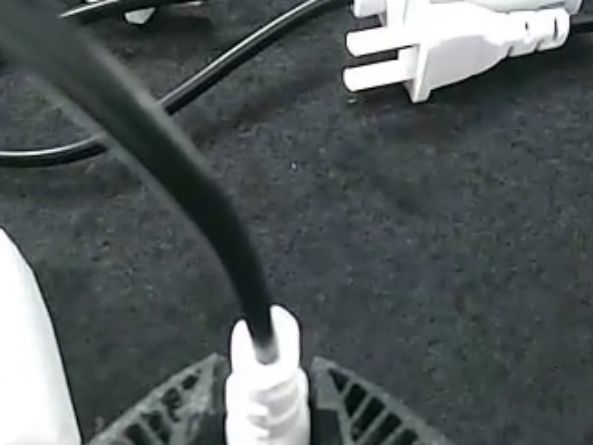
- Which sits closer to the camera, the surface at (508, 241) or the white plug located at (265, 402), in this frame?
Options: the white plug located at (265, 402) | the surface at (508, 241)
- the white plug located at (265, 402)
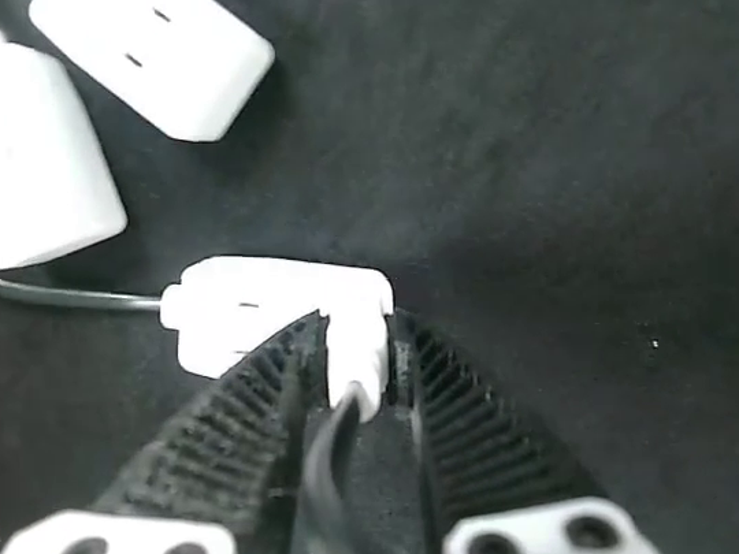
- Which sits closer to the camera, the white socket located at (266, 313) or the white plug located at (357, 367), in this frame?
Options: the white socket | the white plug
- the white plug
